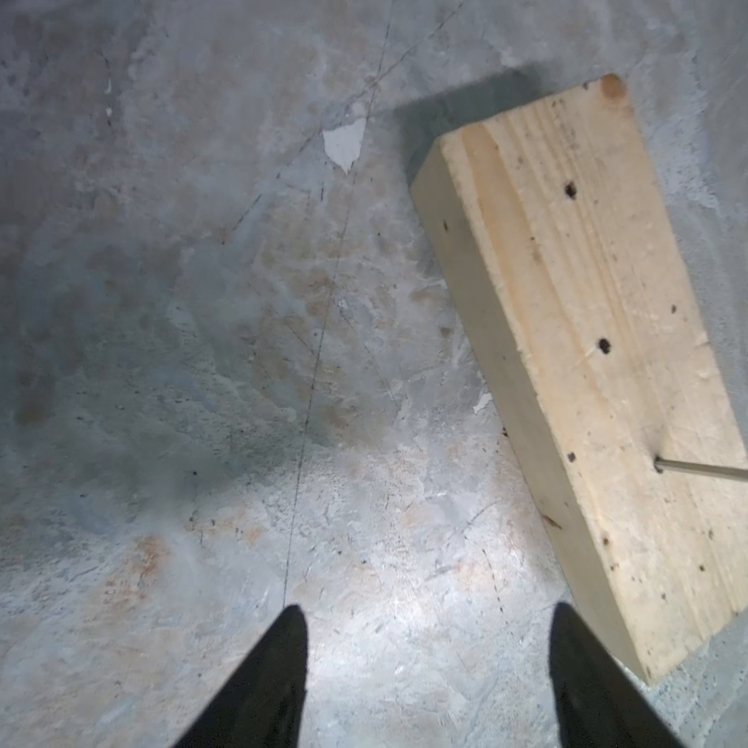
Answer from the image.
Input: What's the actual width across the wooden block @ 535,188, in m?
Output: 0.084 m
